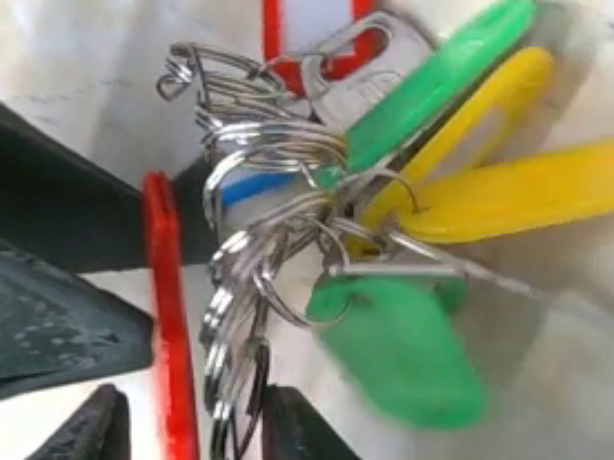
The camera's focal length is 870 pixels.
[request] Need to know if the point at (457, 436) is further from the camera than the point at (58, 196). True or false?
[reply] False
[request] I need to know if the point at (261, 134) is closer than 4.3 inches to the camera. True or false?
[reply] False
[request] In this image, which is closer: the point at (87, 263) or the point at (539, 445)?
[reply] point at (539, 445)
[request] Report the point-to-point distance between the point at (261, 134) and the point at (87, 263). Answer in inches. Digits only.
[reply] 3
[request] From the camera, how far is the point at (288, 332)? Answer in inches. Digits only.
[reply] 8
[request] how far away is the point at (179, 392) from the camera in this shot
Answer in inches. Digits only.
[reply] 7
